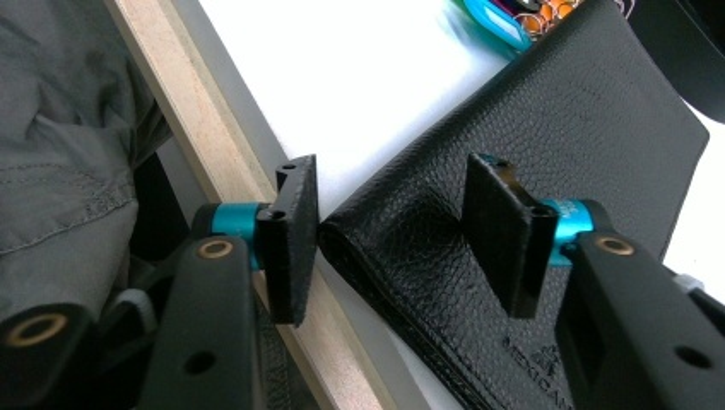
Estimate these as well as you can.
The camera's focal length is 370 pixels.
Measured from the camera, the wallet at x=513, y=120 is 5 in away.
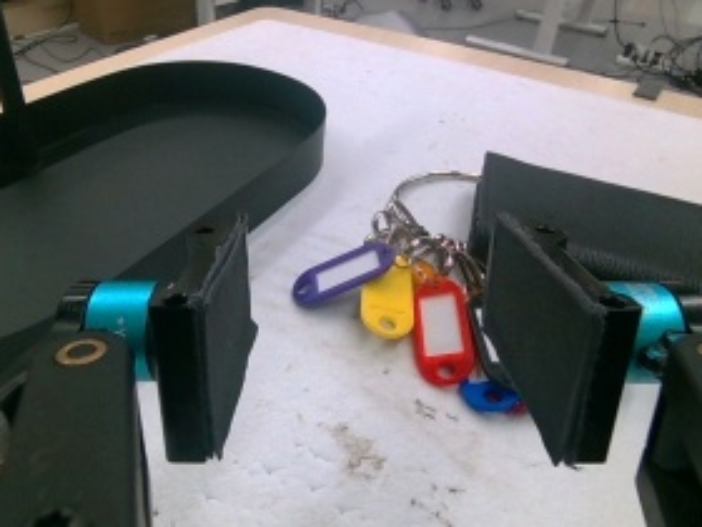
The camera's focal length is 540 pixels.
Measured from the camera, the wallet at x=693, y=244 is 10 in away.
